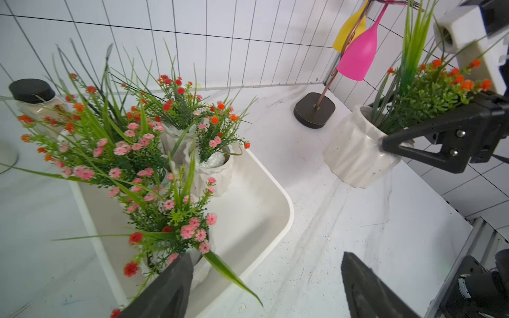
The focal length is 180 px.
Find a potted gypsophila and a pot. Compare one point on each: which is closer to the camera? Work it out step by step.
Potted gypsophila: at (428, 89), depth ≈ 19.0 cm
Pot: at (356, 158), depth ≈ 23.5 cm
Depths: 19.0 < 23.5
Closer to the camera: potted gypsophila
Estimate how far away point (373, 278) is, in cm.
7.4
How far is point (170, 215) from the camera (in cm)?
17.1
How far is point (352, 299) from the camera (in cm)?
8.3
